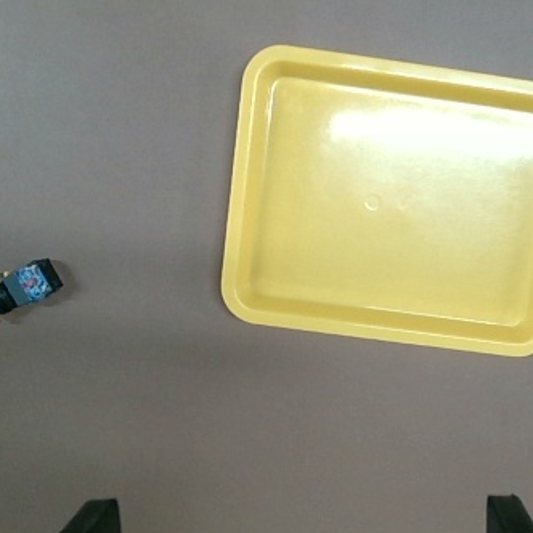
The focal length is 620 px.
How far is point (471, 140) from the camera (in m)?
0.611
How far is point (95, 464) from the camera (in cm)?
66.5
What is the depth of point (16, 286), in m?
0.604
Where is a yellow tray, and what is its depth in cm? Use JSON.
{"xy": [408, 195], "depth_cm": 62.0}
